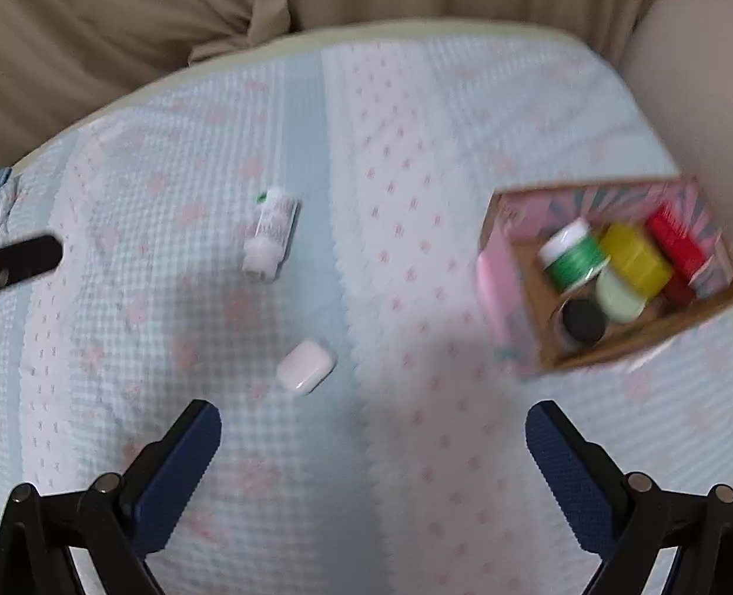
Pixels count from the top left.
Which is farther away in this picture, the surface at 267,570 or the surface at 216,49?
Answer: surface at 216,49
What's the range from the camera to the surface at 356,177? [cm] Digits only.
Answer: 43.7
distance from camera to the surface at 454,523? [cm] Digits only.
Answer: 29.1
Does the surface at 291,50 sit beyond the 80cm mark from the camera? Yes or no?
Answer: No
